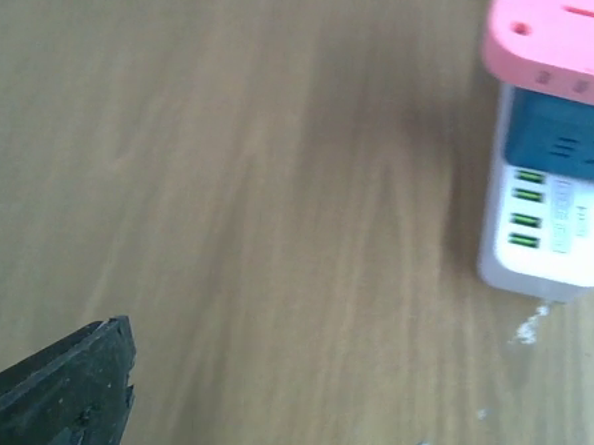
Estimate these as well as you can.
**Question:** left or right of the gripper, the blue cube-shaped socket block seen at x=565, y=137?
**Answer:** right

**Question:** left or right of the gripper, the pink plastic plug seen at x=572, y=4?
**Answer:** right

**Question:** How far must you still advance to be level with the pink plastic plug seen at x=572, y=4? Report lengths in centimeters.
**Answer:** 11.8 cm

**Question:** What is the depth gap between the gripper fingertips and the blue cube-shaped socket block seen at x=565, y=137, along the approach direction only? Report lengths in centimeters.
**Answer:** 12.3 cm

